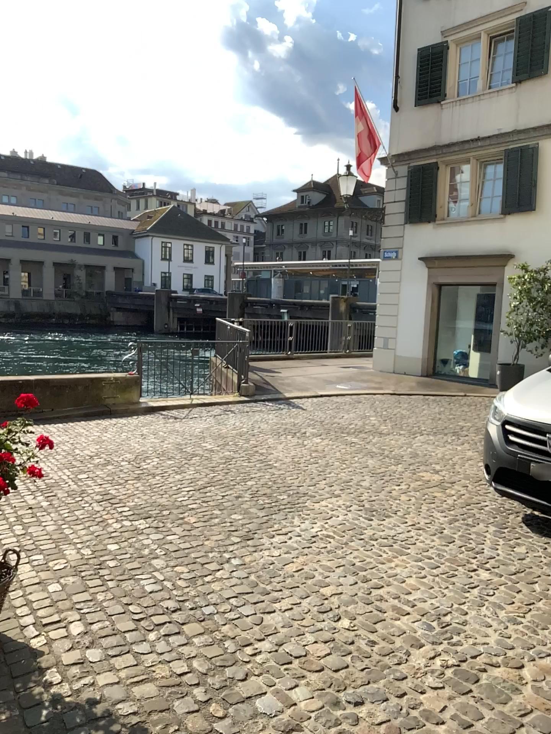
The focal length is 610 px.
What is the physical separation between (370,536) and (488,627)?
121 centimetres

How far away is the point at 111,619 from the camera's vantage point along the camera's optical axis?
9.59ft

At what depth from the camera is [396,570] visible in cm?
351

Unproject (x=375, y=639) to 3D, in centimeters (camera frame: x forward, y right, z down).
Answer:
(276, 45, 124)

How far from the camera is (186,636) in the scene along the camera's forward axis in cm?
276

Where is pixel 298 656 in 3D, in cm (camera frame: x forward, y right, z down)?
(262, 9, 125)

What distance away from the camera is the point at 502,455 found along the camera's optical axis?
4.57m

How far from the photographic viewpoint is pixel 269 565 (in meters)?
3.58

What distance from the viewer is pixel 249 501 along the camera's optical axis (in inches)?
187

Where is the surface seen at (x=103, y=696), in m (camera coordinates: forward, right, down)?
(2.34, -0.66, 1.27)

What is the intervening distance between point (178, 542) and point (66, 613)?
3.49 ft

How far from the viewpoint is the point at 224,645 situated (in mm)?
2697

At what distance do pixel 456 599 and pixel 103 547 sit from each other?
214 centimetres

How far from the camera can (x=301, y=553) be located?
3.75 metres

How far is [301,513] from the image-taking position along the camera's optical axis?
4480mm
